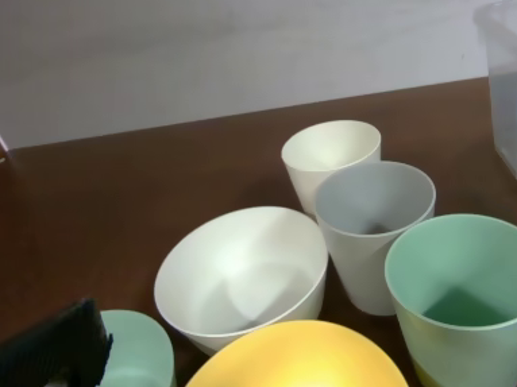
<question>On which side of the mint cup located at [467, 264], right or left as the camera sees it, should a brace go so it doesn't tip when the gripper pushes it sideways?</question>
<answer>right</answer>
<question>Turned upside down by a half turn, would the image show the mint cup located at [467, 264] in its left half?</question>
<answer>yes</answer>
